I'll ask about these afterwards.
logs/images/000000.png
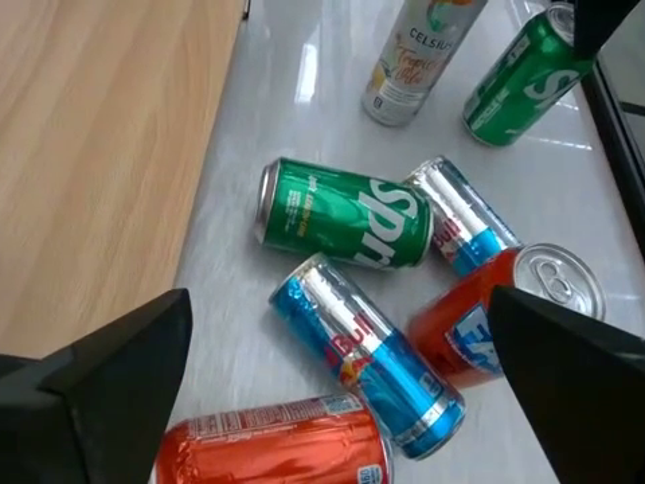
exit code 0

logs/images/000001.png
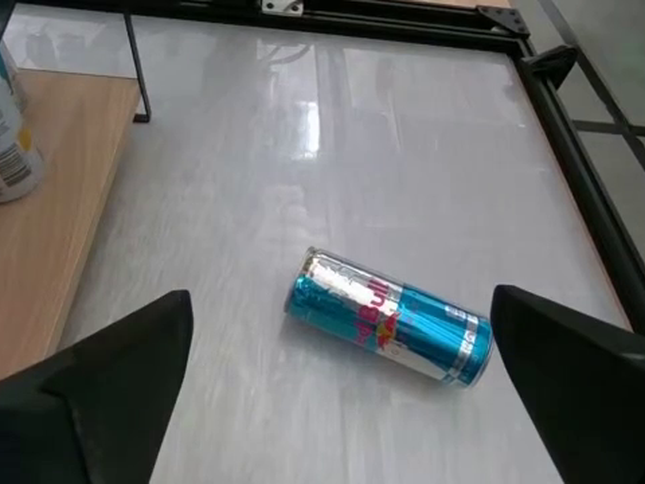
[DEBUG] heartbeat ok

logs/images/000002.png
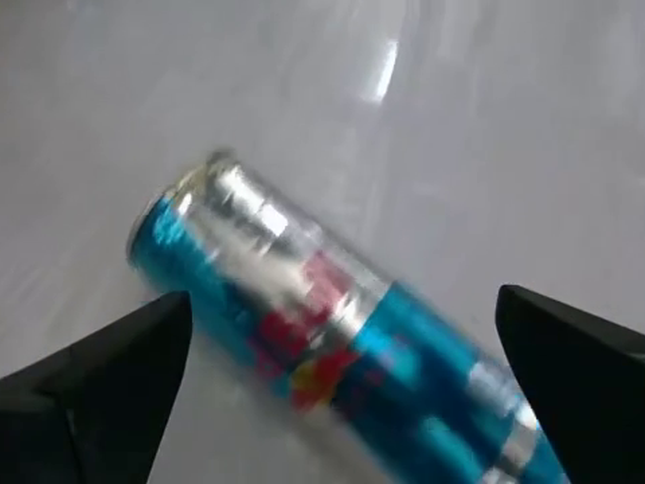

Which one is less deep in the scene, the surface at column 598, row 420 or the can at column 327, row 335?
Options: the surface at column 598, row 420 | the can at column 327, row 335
the surface at column 598, row 420

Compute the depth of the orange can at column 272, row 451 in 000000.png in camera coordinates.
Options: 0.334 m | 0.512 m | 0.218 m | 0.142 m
0.218 m

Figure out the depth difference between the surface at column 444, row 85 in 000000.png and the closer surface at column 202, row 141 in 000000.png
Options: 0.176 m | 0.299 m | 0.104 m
0.176 m

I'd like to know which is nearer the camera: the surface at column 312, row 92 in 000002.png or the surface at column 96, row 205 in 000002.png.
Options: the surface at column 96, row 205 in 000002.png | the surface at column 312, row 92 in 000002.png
the surface at column 96, row 205 in 000002.png

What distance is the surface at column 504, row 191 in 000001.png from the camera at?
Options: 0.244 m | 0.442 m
0.442 m

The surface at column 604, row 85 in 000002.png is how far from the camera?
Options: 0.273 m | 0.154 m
0.273 m

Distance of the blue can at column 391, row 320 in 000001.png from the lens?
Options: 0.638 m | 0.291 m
0.291 m

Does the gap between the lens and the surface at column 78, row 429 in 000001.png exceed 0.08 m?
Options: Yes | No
No

